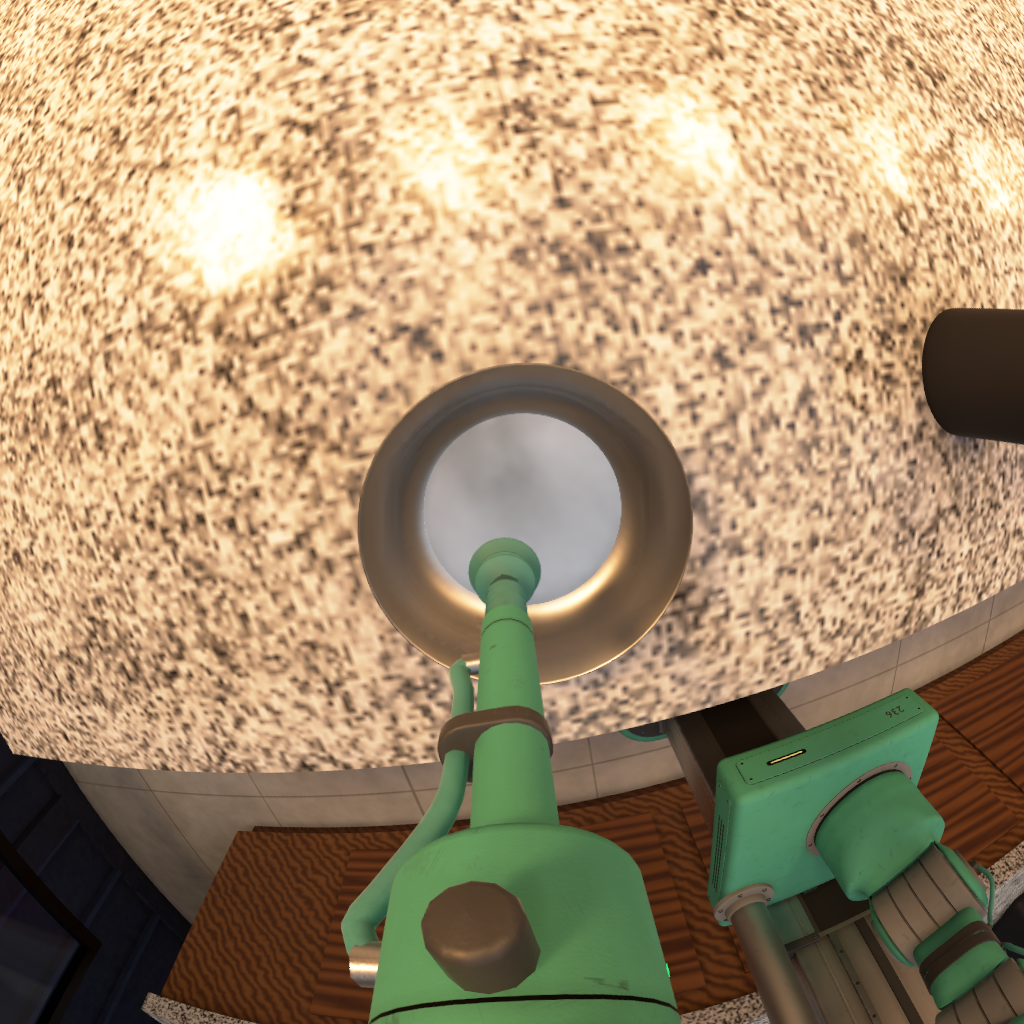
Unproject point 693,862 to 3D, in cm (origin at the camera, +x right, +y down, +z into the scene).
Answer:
(52.0, 100.3, 115.3)

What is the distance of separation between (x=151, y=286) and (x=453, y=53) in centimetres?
26.4

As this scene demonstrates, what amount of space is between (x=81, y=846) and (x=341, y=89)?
298.4 centimetres

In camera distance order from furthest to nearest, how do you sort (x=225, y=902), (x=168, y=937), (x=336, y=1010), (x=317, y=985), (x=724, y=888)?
1. (x=168, y=937)
2. (x=225, y=902)
3. (x=317, y=985)
4. (x=336, y=1010)
5. (x=724, y=888)

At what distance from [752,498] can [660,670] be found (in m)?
0.142

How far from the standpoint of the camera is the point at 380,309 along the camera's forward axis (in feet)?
0.943

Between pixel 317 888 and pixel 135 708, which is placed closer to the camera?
pixel 135 708

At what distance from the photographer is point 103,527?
315 mm

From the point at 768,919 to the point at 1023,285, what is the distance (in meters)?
0.787

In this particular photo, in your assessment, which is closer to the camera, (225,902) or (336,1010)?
(336,1010)

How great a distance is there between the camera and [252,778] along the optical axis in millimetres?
1489

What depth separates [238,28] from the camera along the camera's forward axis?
0.725 ft

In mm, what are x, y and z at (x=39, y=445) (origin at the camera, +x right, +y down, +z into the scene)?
(-398, -56, 296)

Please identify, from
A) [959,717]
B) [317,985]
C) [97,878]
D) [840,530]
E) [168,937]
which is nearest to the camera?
[840,530]

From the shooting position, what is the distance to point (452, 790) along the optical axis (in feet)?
0.325

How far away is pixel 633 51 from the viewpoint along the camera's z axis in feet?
0.796

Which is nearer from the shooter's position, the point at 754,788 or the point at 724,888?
the point at 754,788

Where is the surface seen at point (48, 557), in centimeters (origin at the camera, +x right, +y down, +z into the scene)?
(-41.4, 4.1, 32.0)

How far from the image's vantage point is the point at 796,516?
32.8 centimetres

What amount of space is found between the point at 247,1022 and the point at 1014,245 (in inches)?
80.02

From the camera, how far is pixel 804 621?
1.149ft

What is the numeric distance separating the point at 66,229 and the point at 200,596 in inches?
12.89

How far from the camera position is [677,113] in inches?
10.08
